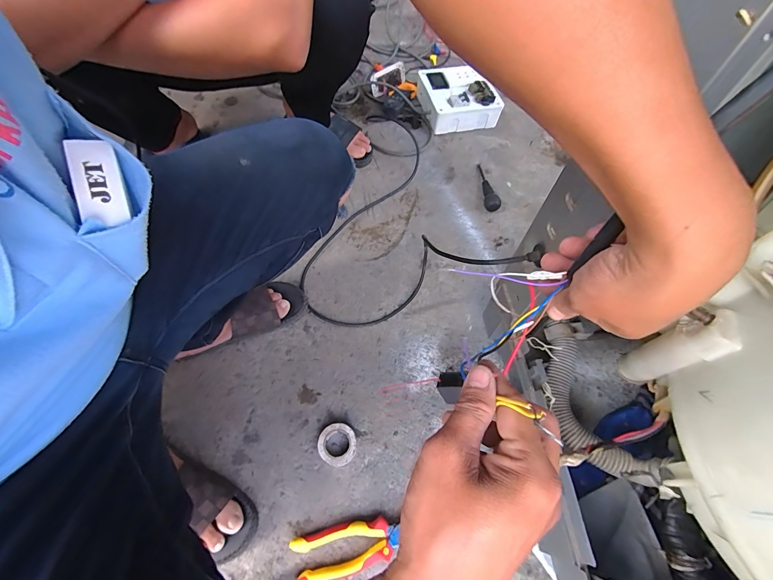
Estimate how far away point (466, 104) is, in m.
0.89
